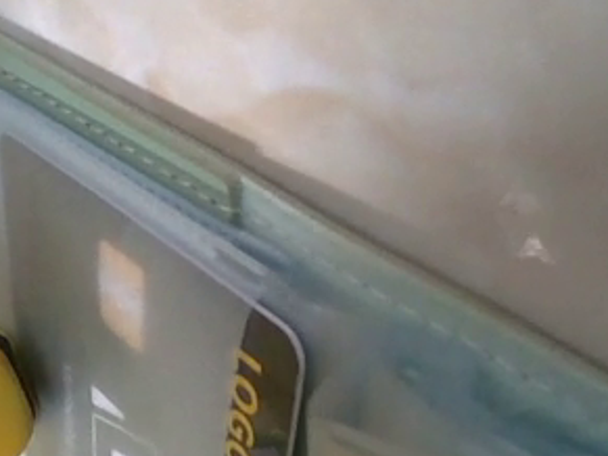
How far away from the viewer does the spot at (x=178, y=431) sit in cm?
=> 10.0 cm
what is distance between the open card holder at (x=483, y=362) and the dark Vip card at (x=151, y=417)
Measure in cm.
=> 5.3 cm
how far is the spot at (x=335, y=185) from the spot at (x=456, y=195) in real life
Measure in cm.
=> 1.2 cm
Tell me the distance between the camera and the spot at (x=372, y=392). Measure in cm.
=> 7.5 cm
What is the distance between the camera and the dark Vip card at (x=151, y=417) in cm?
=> 10.3 cm
